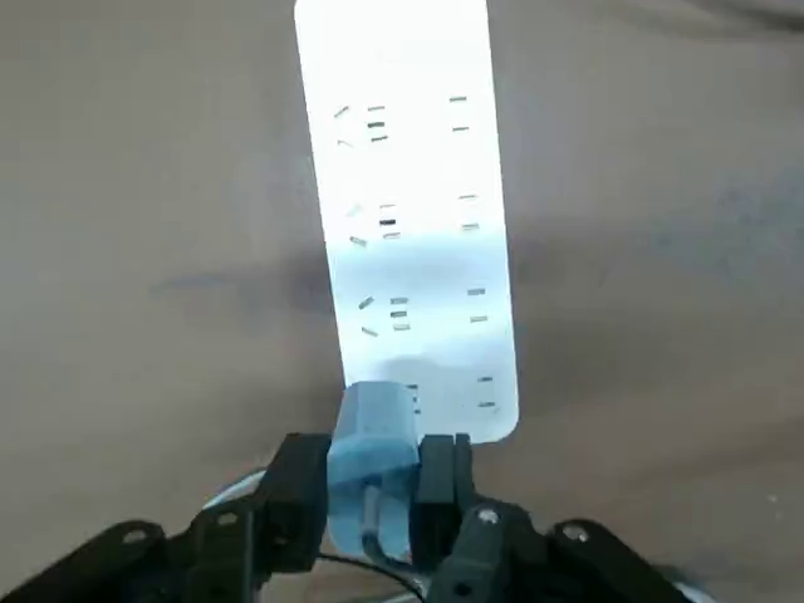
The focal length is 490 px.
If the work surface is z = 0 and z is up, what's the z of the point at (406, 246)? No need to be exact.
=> about 2 centimeters
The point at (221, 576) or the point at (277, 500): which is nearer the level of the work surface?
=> the point at (277, 500)
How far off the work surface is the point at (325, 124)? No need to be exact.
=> about 2 centimeters
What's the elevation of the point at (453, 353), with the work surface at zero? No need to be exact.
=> about 2 centimeters
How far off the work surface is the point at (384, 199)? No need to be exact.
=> about 2 centimeters
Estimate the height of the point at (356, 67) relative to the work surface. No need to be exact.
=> about 2 centimeters
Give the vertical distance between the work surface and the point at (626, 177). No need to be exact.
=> about 0 centimeters
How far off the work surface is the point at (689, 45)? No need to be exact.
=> about 0 centimeters
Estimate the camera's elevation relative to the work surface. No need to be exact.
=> about 24 centimeters
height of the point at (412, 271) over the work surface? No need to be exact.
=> about 2 centimeters
